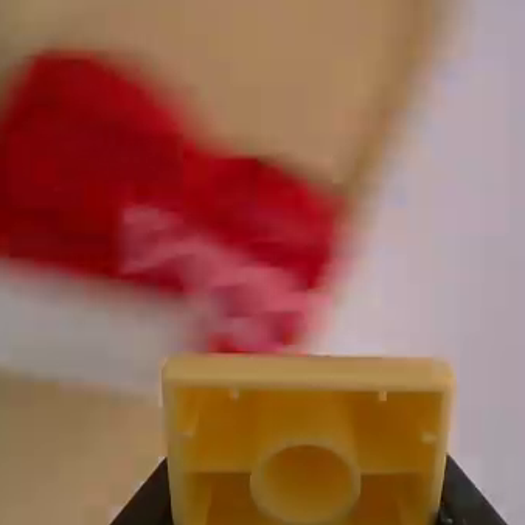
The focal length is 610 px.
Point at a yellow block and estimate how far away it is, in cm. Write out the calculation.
Position in the image: (309, 491)
Opposite edges: (170, 492), (440, 492)
Size in pixels = 440 − 170 = 270 px
Physical size ≈ 3.4 cm
Depth = focal length × physical size / size in pixels = 610 × 3.4 / 270 = 7.7 cm
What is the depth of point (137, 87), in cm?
14.3
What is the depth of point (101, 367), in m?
0.17
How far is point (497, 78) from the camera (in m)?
0.21
